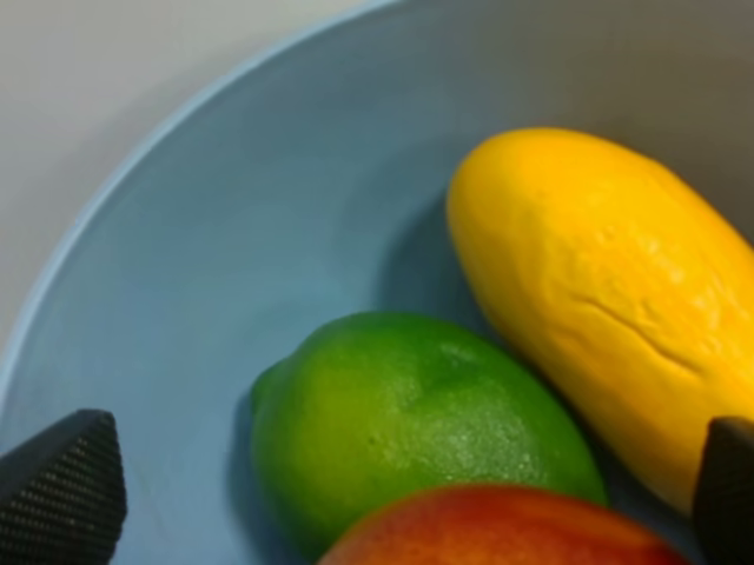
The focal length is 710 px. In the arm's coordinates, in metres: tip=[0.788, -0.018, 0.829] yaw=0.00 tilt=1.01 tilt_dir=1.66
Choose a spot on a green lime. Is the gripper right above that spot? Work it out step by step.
Green lime: at (414, 411)
Spot straight below the gripper: (416, 499)
Error right in the picture ≈ 0.000 m
Error up in the picture ≈ 0.018 m
Picture right, in the arm's axes = (cos(yaw), sin(yaw)) = (cos(0.00), sin(0.00)) = (1.000, 0.000)
Picture up, in the arm's axes = (-sin(yaw), cos(yaw)) = (0.000, 1.000)
Move = error right * picture right + error up * picture up = 0.000 * (1.000, 0.000) + 0.018 * (0.000, 1.000) = (0.000, 0.018) m
Goal = tip + move = (0.788, -0.018) + (0.000, 0.018) = (0.788, 0.000) m
Length of the move = sqrt(0.000^2 + 0.018^2) = 0.018 m
Lined up (within 0.02 m)? 0.018 < 0.02, so yes
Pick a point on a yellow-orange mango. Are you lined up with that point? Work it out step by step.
Yellow-orange mango: at (600, 294)
Spot straight below the gripper: (416, 499)
Error right in the picture ≈ 0.042 m
Error up in the picture ≈ 0.040 m
Picture right, in the arm's axes = (cos(yaw), sin(yaw)) = (cos(0.00), sin(0.00)) = (1.000, 0.000)
Picture up, in the arm's axes = (-sin(yaw), cos(yaw)) = (0.000, 1.000)
Move = error right * picture right + error up * picture up = 0.042 * (1.000, 0.000) + 0.040 * (0.000, 1.000) = (0.042, 0.040) m
Goal = tip + move = (0.788, -0.018) + (0.042, 0.040) = (0.830, 0.022) m
Length of the move = sqrt(0.042^2 + 0.040^2) = 0.058 m
Lined up (within 0.02 m)? 0.058 >= 0.02, so no
